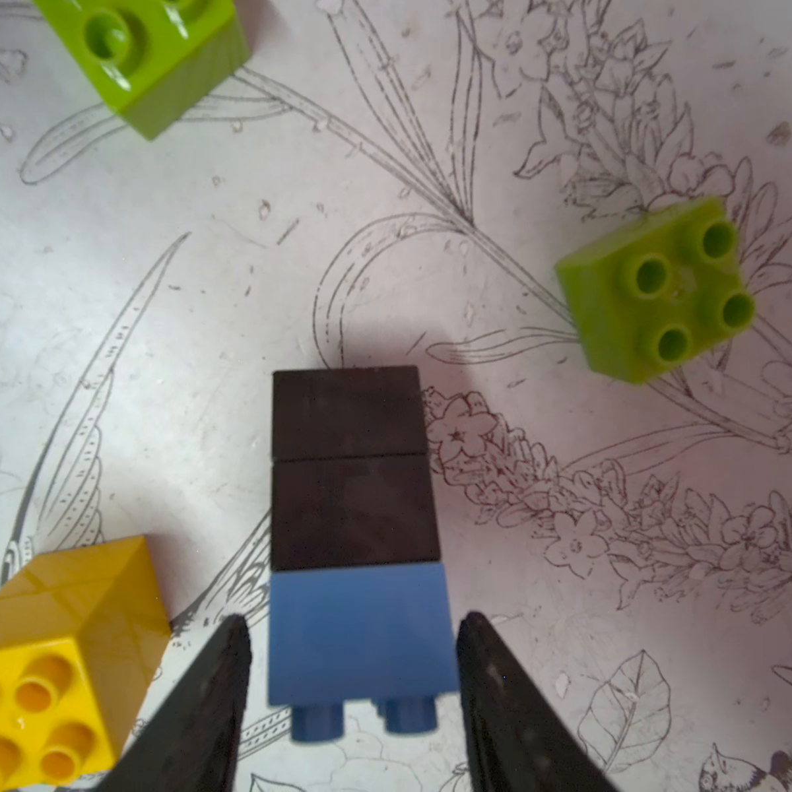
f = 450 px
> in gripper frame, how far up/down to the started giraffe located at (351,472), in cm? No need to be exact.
Up by 3 centimeters
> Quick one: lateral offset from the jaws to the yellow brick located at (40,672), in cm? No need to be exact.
Left by 6 centimeters
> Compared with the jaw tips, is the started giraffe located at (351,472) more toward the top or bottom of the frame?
Top
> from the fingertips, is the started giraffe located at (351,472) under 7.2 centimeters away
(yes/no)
Yes
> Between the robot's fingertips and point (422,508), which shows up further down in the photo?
The robot's fingertips
